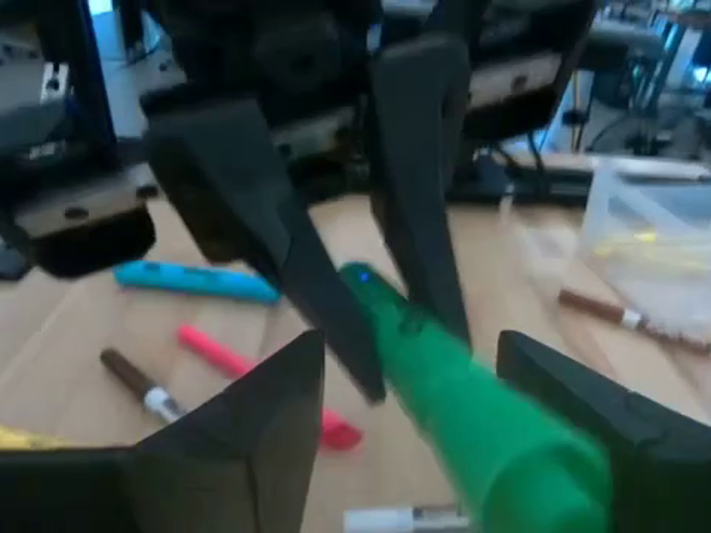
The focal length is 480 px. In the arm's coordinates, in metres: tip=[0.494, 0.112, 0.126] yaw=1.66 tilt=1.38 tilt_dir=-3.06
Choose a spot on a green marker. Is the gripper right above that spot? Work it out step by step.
Green marker: pixel (476, 400)
Where the gripper would land: (414, 350)
Error right in the image ≈ 0.006 m
Error up in the image ≈ -0.029 m
Image right, in the arm's axes = (cos(yaw), sin(yaw)) = (cos(1.66), sin(1.66)) = (-0.089, 0.996)
Image up, in the arm's axes = (-sin(yaw), cos(yaw)) = (-0.996, -0.089)
Move = error right × image right + error up × image up = 0.006 × (-0.089, 0.996) + (-0.029) × (-0.996, -0.089) = (0.028, 0.009) m
New position = tip + move = (0.494, 0.112) + (0.028, 0.009) = (0.522, 0.121) m
Distance to move = √(0.028² + 0.009²) = 0.029 m
Lined up (within 0.02 m)? 0.029 ≥ 0.02, so no
